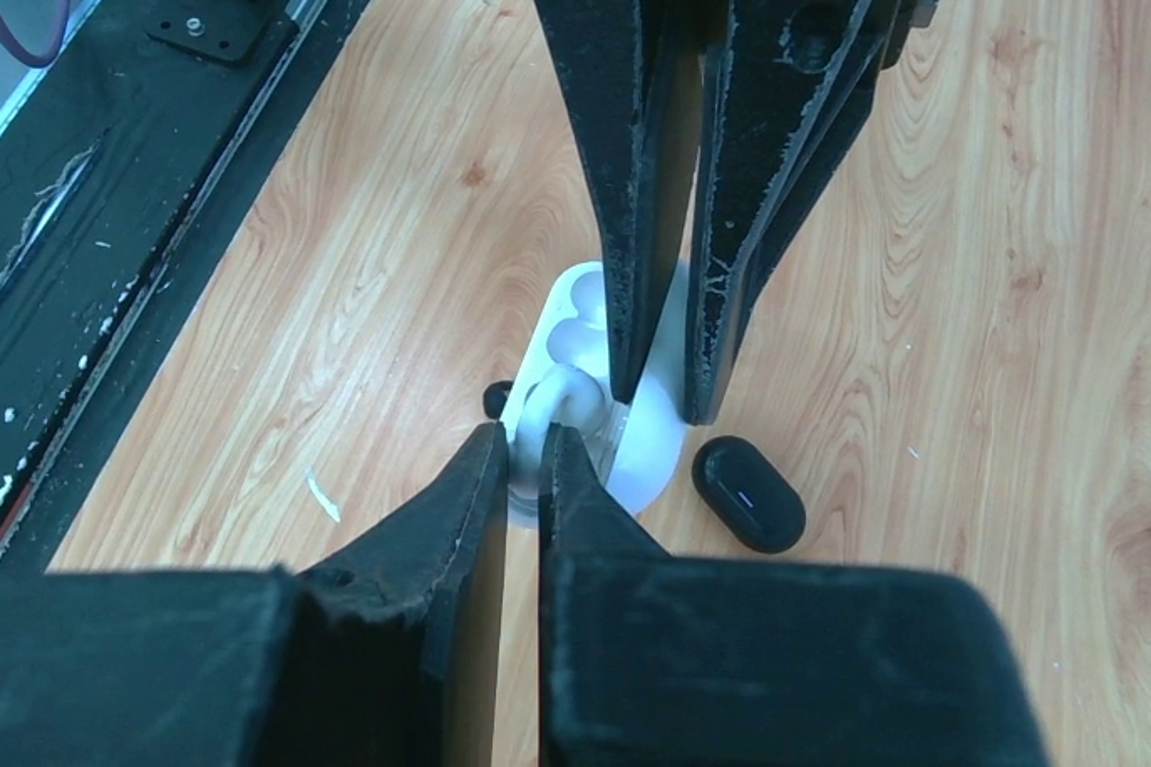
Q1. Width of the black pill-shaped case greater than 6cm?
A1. No

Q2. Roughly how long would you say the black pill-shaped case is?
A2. ~6.7cm

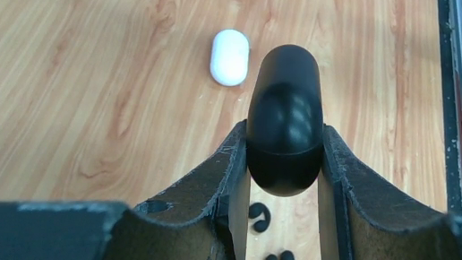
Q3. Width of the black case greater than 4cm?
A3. No

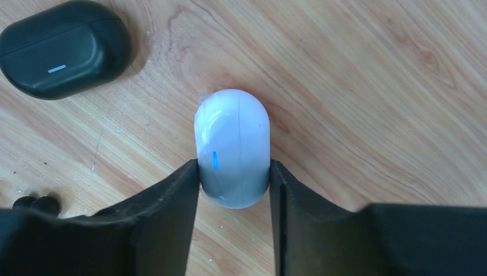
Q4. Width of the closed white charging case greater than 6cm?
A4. No

